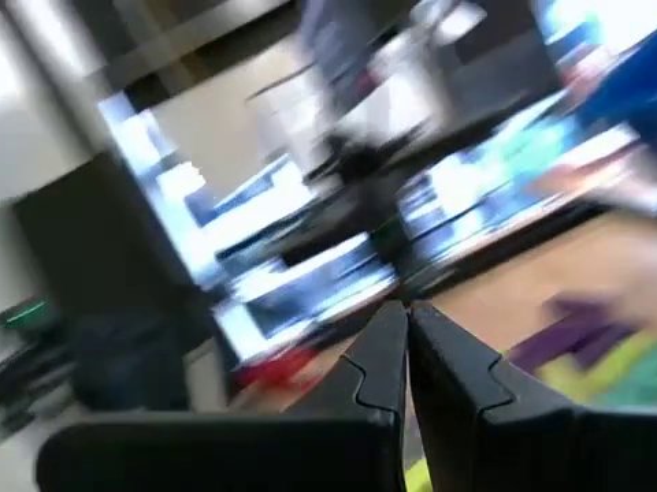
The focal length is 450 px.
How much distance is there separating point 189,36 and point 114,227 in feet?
8.767

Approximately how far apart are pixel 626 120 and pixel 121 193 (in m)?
0.796

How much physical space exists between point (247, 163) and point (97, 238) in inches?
94.12

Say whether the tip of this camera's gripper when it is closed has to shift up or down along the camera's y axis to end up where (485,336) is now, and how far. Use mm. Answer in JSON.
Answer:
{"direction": "down", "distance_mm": 91}

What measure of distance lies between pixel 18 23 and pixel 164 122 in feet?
8.311

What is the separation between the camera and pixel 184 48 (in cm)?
307.6

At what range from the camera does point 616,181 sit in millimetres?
759

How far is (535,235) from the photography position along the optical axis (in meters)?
0.735

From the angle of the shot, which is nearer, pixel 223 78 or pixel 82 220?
pixel 82 220

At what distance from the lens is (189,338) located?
0.837 m

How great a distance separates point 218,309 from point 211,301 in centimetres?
2.1

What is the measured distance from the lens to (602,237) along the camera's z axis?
23.38 inches

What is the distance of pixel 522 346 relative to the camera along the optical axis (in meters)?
0.453

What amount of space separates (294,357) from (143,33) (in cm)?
307.9

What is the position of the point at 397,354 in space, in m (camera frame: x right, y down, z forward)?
(0.012, 0.018, 0.074)

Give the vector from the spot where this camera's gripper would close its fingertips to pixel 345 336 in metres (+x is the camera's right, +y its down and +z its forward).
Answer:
(0.012, 0.144, 0.682)

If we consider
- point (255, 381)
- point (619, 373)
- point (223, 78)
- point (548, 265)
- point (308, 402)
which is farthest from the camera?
point (223, 78)

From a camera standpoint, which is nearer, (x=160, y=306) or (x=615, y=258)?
(x=615, y=258)

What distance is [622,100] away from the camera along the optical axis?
0.553 meters

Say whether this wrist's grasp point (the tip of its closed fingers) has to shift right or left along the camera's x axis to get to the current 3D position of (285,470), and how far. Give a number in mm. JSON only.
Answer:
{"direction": "left", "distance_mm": 23}

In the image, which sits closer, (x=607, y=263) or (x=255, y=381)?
(x=607, y=263)

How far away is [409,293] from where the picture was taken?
2.485 feet

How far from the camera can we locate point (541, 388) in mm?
61

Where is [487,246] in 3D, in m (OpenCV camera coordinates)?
(0.279, 0.001, 0.751)

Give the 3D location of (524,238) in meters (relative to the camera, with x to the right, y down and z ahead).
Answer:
(0.341, -0.013, 0.740)

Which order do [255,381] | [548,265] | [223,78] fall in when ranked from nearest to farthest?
[548,265], [255,381], [223,78]

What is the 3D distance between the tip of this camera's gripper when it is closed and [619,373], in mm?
329
